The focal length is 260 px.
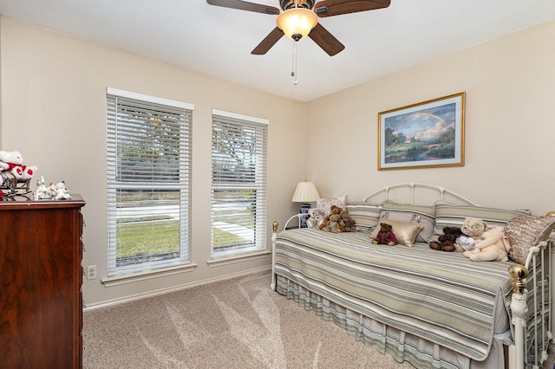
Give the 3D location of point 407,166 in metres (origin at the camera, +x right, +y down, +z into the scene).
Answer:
(1.42, -0.19, 2.85)

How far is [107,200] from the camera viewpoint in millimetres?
2514

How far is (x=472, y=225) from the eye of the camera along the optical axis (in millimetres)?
1966

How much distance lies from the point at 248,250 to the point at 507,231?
2699 mm

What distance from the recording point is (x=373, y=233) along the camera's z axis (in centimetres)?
247

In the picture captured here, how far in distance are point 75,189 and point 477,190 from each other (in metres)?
3.67

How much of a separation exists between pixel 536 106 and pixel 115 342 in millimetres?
3735

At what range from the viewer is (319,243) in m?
2.43

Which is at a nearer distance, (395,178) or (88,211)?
(88,211)

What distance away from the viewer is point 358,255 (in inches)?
81.7

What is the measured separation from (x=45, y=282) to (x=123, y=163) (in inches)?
69.0

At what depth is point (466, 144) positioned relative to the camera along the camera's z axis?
243cm

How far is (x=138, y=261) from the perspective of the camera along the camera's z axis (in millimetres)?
2732

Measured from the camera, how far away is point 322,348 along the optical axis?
74.0 inches

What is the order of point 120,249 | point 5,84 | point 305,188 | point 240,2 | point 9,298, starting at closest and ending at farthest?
point 9,298
point 240,2
point 5,84
point 120,249
point 305,188

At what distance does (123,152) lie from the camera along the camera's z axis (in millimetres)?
2609

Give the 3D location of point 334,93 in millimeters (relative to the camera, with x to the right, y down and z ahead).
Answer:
(794, -1266, 3631)

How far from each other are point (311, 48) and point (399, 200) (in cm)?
187

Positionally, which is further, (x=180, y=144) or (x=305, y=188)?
(x=305, y=188)

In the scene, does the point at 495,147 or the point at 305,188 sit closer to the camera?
the point at 495,147

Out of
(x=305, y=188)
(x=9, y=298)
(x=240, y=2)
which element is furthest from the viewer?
(x=305, y=188)

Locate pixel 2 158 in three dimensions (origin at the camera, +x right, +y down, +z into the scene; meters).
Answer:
(-1.34, -0.12, 1.27)

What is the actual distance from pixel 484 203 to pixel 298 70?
2.26m
